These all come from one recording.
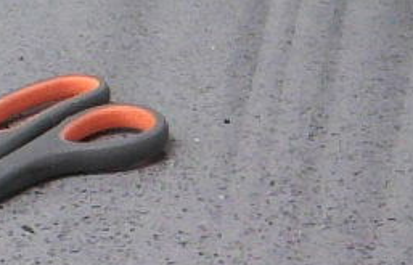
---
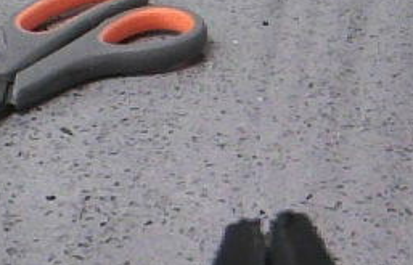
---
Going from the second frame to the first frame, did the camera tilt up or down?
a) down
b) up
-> b
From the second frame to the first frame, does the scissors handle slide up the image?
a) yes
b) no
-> b
